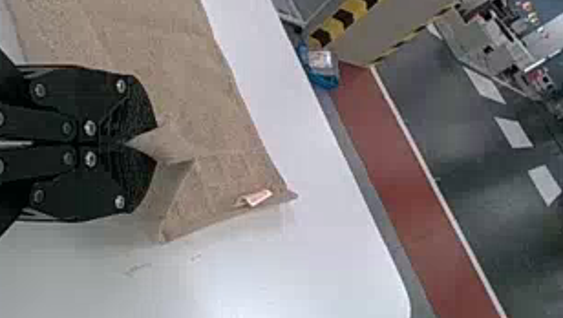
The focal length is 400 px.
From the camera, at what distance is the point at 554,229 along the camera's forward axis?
5.125 metres

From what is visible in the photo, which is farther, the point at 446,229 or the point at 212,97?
the point at 446,229

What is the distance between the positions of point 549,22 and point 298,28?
1196.8 centimetres

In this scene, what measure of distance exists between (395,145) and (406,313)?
7.940 feet

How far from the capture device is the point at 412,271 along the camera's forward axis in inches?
82.98

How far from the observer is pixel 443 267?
7.796ft

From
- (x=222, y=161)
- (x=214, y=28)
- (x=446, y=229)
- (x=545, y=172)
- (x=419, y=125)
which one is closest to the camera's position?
(x=222, y=161)

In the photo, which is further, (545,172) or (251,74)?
(545,172)

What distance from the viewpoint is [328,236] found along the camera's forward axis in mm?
428

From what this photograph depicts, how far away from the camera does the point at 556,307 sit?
355.7 centimetres

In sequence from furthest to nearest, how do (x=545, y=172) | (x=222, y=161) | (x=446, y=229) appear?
(x=545, y=172) > (x=446, y=229) > (x=222, y=161)

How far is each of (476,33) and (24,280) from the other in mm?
7249

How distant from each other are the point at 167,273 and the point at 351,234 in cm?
23.5

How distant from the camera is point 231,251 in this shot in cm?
33.4

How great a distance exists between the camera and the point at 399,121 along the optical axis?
3.052 meters

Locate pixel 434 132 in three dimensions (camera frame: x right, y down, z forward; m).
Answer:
(1.376, -0.241, 3.531)

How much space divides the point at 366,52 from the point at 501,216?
2.190 metres

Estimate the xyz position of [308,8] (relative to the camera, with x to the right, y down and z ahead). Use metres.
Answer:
(0.167, -0.958, 2.470)

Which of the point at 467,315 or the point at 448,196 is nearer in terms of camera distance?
the point at 467,315

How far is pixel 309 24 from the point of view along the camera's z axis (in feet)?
8.149

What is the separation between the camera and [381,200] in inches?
88.63

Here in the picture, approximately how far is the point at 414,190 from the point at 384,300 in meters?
2.307

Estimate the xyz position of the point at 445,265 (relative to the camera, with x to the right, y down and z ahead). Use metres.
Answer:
(0.996, 0.650, 2.411)
